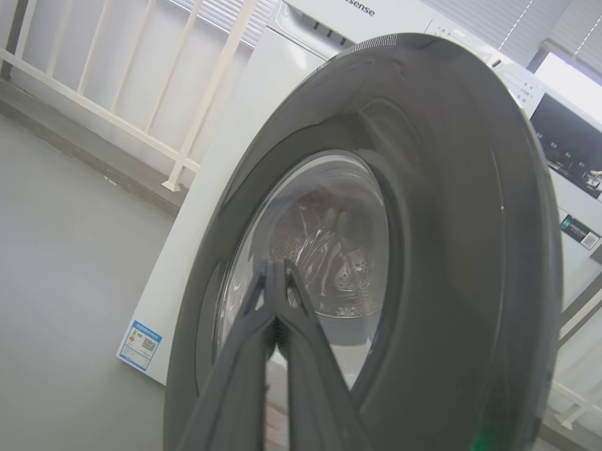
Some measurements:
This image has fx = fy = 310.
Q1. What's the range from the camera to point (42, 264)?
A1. 2.5 feet

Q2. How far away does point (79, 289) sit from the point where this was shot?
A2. 2.5 feet

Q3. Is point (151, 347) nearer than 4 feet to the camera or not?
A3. Yes

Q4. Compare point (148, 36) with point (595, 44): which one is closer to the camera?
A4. Point (595, 44)

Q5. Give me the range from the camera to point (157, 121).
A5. 4.9 feet

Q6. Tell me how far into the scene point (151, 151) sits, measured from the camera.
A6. 5.2 feet

